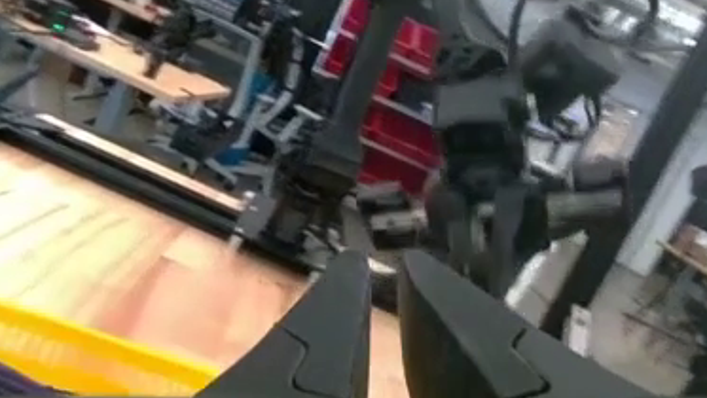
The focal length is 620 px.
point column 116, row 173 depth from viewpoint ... 0.770 metres
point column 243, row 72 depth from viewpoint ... 3.575 metres
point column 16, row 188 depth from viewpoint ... 0.633 metres
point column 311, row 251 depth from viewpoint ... 0.809 metres
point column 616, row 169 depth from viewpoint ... 0.400 metres
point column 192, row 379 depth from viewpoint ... 0.374 metres
